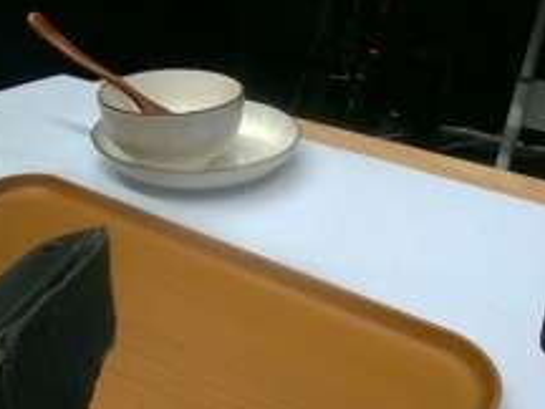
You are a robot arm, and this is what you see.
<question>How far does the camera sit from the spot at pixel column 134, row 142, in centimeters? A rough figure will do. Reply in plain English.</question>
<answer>From where the picture was taken, the spot at pixel column 134, row 142 is about 41 centimeters away.</answer>
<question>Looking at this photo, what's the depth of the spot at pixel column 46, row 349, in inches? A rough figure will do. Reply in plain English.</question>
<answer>The distance from the camera to the spot at pixel column 46, row 349 is 3 inches.</answer>
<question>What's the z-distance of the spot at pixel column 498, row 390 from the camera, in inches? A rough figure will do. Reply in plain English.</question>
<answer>In camera coordinates, the spot at pixel column 498, row 390 has a depth of 10 inches.</answer>
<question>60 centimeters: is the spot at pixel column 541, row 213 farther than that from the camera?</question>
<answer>No.</answer>
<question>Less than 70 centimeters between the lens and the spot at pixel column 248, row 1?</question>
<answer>No.</answer>
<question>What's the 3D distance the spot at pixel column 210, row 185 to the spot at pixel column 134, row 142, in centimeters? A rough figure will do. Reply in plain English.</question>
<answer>The vector from the spot at pixel column 210, row 185 to the spot at pixel column 134, row 142 has a length of 6 centimeters.</answer>
